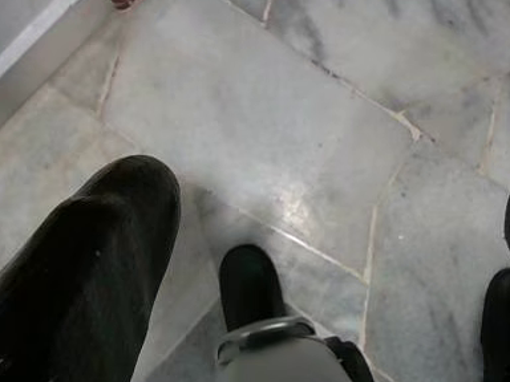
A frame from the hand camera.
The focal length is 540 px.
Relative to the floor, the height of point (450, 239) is 0.00 metres.
